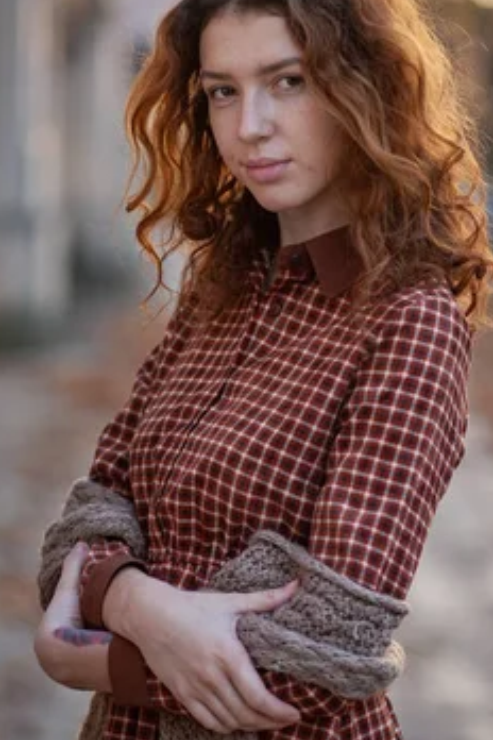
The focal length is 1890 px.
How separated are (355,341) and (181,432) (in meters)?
0.33

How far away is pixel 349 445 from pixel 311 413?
0.10 metres

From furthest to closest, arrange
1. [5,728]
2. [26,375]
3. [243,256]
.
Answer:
[26,375] > [5,728] > [243,256]

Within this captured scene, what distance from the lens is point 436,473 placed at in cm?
261

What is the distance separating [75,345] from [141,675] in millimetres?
18507

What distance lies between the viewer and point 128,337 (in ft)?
78.4

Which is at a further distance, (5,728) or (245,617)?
(5,728)

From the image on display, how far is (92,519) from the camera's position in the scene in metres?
2.87

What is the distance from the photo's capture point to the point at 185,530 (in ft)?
9.08

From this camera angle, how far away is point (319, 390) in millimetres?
2662

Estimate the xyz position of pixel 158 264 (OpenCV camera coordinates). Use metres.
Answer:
(-0.14, -0.17, 3.01)

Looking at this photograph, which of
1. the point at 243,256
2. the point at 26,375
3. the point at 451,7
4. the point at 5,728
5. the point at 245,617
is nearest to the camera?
the point at 245,617

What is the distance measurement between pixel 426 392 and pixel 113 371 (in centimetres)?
1665

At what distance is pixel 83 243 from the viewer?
29497mm

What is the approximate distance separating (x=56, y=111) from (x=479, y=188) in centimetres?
2451

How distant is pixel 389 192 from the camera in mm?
2754

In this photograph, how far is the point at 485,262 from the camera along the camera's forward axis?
2790mm

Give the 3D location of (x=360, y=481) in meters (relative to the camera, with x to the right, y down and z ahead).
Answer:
(0.15, 0.15, 2.54)

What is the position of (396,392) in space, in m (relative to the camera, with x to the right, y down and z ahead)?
(0.20, 0.03, 2.58)

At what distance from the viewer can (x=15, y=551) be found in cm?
1010

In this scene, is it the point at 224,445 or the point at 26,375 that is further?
the point at 26,375

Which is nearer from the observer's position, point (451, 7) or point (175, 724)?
point (175, 724)

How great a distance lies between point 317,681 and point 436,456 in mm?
352
